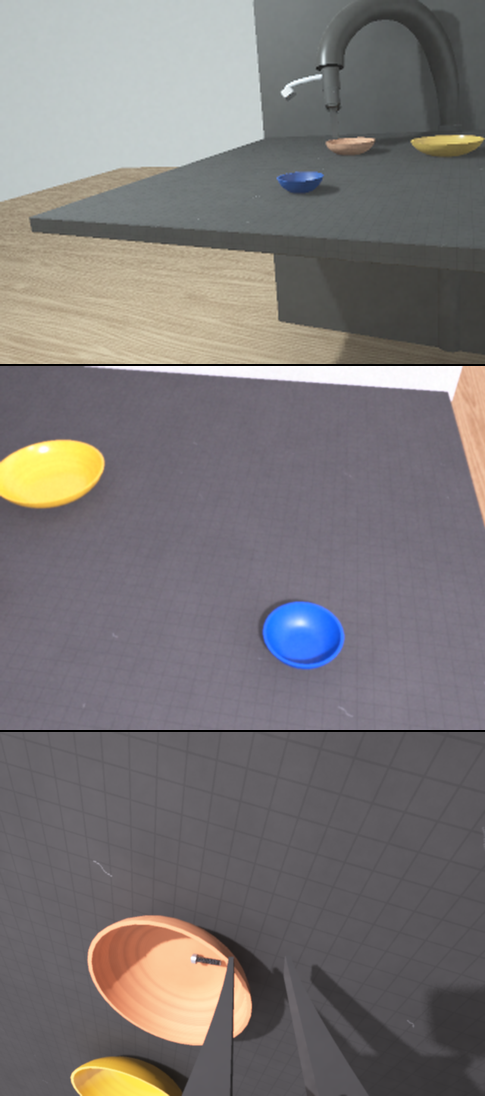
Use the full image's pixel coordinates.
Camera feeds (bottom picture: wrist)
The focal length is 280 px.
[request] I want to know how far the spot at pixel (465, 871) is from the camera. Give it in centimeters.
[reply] 14.7
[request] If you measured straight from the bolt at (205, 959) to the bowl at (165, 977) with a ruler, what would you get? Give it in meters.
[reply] 0.055
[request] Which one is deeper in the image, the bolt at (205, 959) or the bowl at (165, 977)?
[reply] bowl
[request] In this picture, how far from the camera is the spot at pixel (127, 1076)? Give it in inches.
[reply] 14.6
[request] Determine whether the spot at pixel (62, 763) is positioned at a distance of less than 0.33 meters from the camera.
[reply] Yes.
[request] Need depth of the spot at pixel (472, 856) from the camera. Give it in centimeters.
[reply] 14.2
